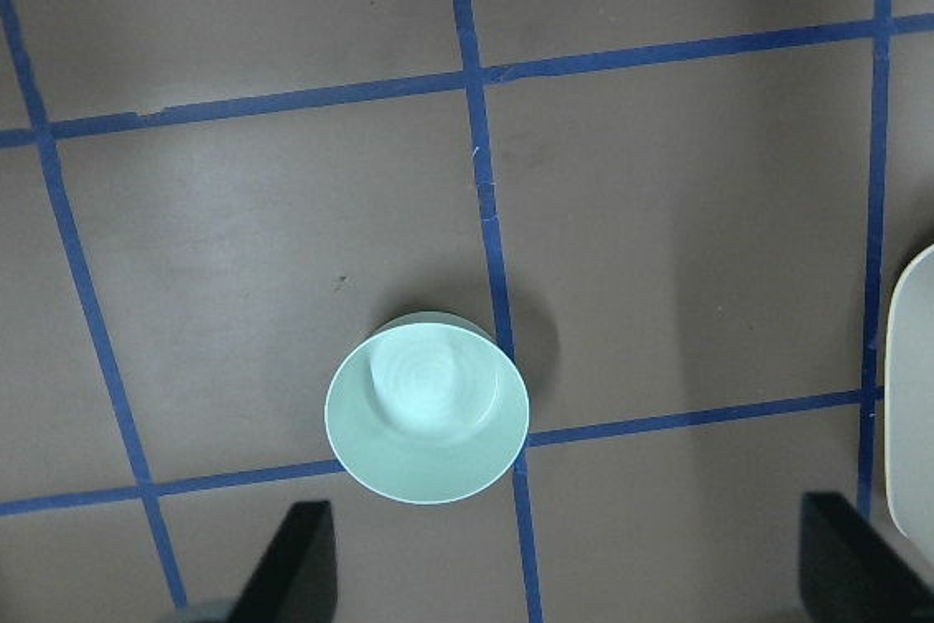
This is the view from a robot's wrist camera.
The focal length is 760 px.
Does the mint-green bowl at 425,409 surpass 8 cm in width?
Yes
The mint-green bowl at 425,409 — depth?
Around 19.3 in
